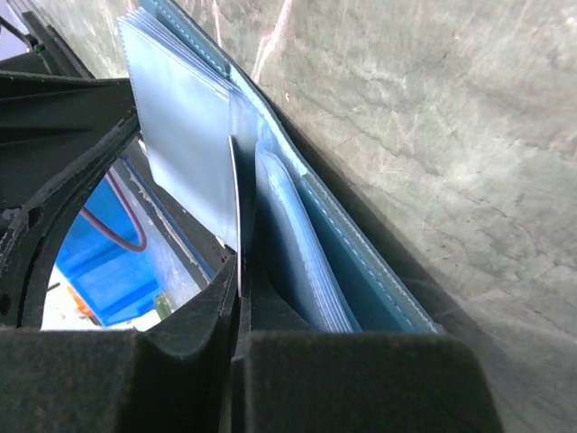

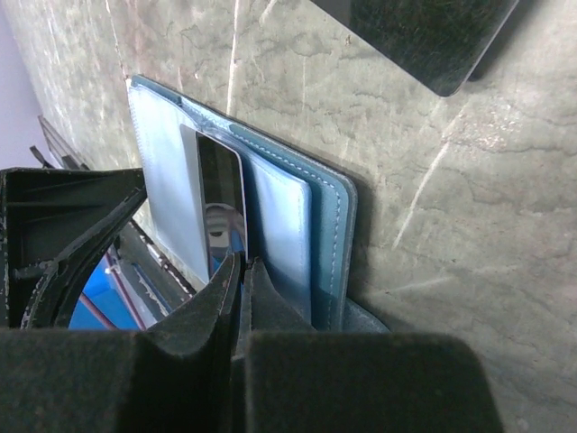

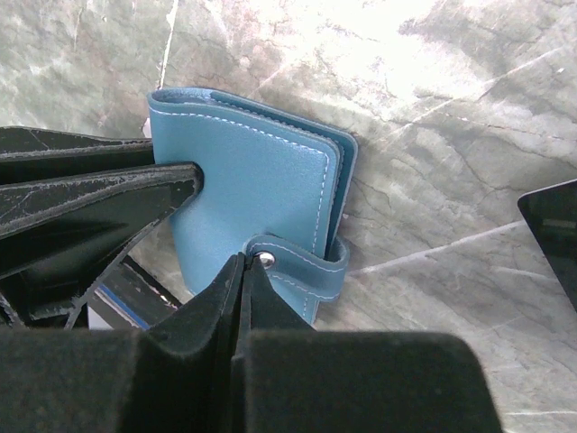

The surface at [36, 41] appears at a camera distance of 0.186 meters.
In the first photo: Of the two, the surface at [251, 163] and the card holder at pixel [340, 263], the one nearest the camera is the card holder at pixel [340, 263].
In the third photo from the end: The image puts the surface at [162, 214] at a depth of 0.309 meters.
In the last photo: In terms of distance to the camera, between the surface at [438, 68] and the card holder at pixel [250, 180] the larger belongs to the card holder at pixel [250, 180].
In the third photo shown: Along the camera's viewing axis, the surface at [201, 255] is 0.181 meters out.
